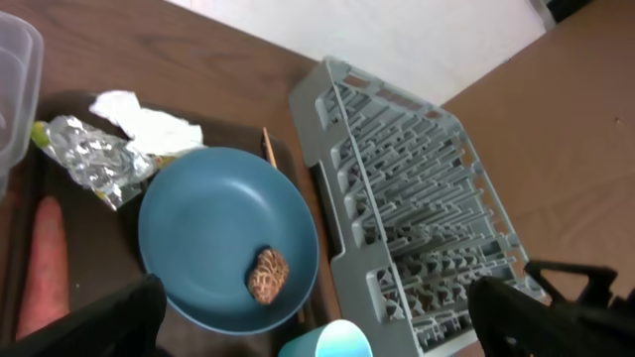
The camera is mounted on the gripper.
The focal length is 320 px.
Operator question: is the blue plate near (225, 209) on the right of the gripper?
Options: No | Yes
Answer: No
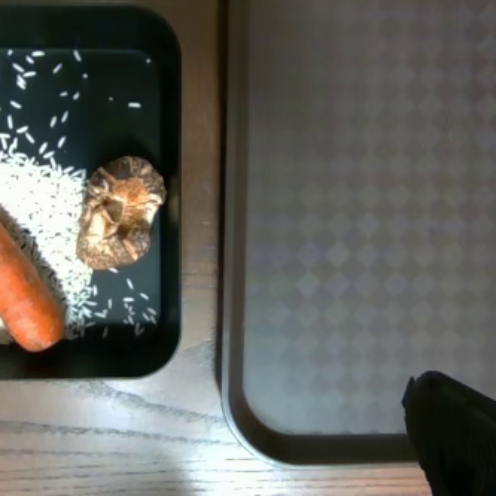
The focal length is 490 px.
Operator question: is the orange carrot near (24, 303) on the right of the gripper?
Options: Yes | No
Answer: No
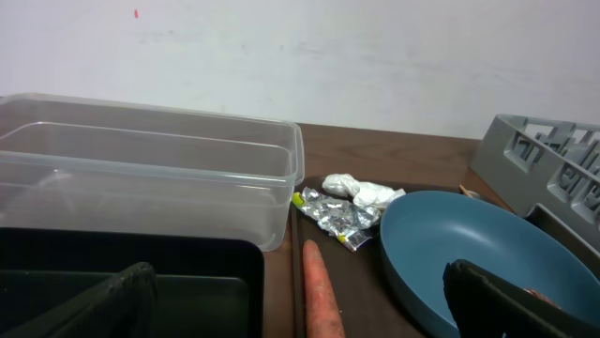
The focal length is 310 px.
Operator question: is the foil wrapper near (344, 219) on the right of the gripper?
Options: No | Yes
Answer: Yes
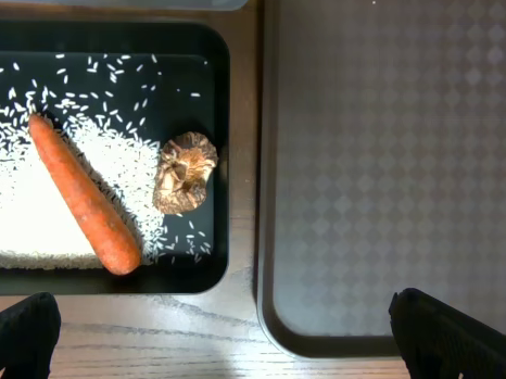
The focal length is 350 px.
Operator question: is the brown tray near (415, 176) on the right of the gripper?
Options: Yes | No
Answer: Yes
